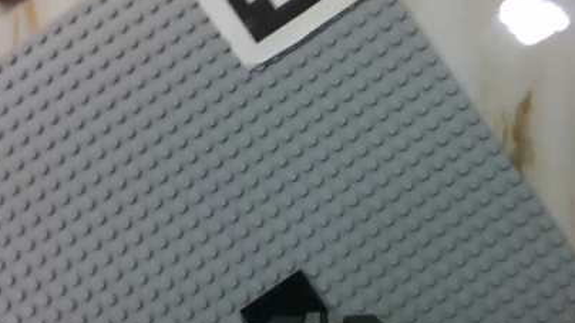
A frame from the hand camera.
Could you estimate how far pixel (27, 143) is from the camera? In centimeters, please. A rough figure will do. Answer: Approximately 29 cm.
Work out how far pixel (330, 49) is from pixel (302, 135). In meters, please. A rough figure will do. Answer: Approximately 0.04 m.
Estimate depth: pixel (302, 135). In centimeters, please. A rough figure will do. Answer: Approximately 28 cm.
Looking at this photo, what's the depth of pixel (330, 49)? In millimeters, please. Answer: Approximately 281 mm.
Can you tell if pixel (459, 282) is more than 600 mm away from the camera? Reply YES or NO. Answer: NO.
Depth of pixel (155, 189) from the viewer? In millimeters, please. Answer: Approximately 288 mm.
